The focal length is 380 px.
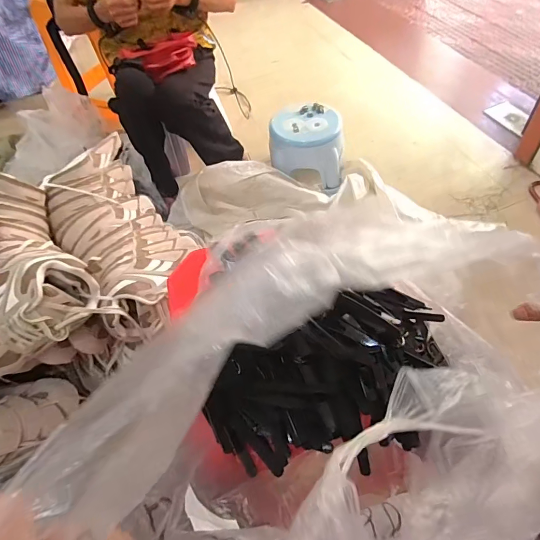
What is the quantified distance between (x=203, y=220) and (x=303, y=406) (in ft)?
3.090

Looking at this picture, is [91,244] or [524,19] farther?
[524,19]

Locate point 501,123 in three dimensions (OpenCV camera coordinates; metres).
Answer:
(0.925, -0.583, 1.437)

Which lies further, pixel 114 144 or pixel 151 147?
pixel 151 147

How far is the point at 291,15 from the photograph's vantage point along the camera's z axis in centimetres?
221.6

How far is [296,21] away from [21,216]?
2013mm

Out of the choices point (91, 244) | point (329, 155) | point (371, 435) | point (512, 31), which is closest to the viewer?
point (371, 435)

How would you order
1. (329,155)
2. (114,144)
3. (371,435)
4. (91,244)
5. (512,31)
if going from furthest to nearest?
(512,31), (329,155), (114,144), (91,244), (371,435)

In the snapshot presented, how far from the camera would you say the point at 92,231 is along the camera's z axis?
2.630 feet

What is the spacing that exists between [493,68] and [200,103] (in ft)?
5.129

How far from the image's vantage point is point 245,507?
31.2 cm

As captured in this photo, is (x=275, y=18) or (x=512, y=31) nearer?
(x=512, y=31)

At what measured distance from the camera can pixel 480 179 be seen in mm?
1267

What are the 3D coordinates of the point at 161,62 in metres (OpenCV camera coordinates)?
(-0.291, -0.569, 1.079)

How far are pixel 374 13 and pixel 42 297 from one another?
2277 mm

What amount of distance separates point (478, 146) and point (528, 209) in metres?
0.333

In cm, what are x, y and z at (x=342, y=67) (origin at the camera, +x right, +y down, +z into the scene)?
(32.8, -89.9, 167.2)

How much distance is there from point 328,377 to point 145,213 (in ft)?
2.265

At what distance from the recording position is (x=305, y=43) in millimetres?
1936

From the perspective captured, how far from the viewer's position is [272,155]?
1.242 m

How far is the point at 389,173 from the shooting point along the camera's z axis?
1.349 m

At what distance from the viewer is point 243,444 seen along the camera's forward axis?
393 millimetres

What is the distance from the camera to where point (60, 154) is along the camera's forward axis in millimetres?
1301
